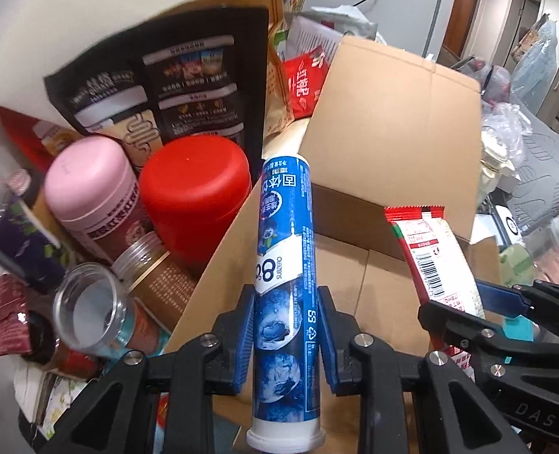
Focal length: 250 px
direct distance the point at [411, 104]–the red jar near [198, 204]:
10.9 inches.
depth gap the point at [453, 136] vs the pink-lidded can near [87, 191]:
2.6 inches.
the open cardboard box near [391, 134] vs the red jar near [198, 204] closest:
The red jar.
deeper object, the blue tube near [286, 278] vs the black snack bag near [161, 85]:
The black snack bag.
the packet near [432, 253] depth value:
5.5 inches.
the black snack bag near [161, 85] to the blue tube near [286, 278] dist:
8.6 inches.
